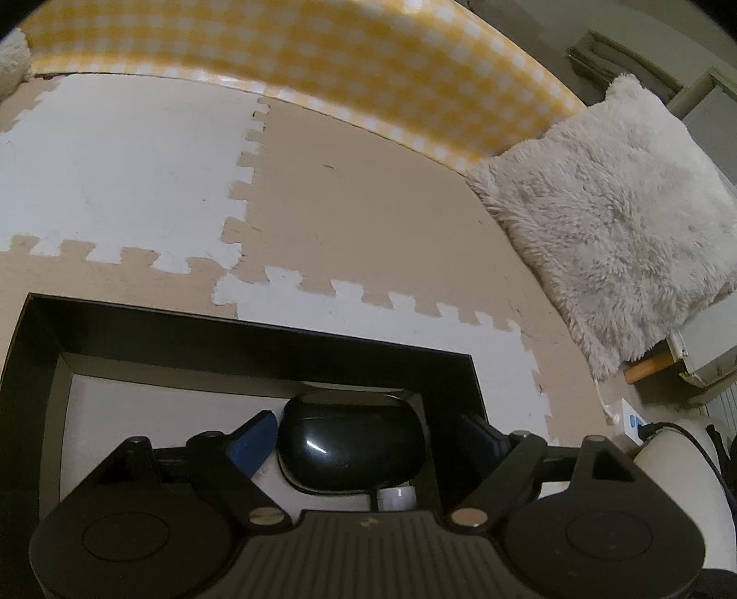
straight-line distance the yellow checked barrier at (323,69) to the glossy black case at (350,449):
0.409 metres
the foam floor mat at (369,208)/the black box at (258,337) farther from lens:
the foam floor mat
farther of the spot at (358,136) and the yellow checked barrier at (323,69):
the spot at (358,136)
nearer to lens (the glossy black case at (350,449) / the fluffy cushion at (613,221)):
the glossy black case
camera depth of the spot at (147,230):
0.187 metres
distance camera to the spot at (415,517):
0.061 metres
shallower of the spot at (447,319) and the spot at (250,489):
the spot at (250,489)
